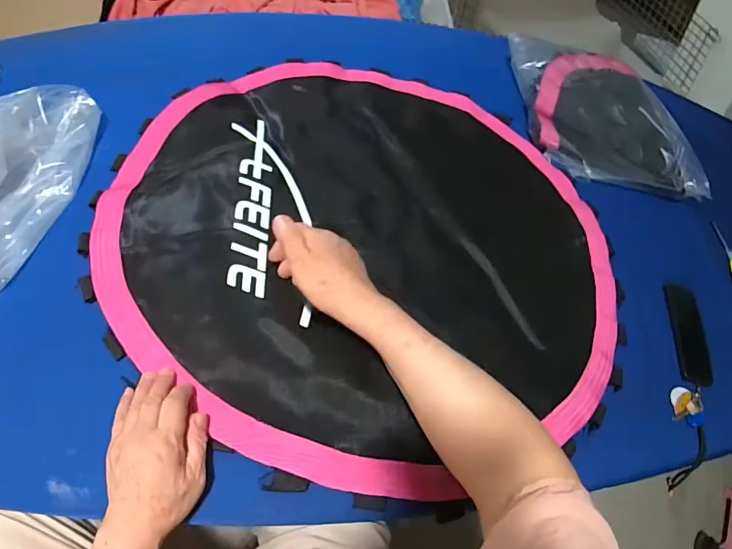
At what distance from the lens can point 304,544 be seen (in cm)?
56.1

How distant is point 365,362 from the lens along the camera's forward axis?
525 millimetres

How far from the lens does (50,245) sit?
51.6cm

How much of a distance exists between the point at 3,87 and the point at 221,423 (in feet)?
2.257

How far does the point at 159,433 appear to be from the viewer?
388mm

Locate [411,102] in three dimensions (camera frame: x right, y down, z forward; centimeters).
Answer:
(9.4, -30.6, 85.3)

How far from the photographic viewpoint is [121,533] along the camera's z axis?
330mm

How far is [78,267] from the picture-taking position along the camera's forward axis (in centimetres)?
50.8

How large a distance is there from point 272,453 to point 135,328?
200 mm

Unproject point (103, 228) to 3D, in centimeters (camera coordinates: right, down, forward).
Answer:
(-31.8, -6.4, 54.7)

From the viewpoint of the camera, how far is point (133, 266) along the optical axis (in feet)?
1.734

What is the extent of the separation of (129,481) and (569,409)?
46.3 centimetres

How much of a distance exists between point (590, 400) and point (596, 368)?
57mm

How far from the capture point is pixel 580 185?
31.39 inches

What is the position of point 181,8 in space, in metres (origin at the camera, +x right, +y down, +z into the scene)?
(-0.551, -0.926, 1.418)

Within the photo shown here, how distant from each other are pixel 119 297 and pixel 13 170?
262 mm

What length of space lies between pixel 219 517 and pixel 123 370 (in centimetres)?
18.0

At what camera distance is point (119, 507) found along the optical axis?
1.125ft
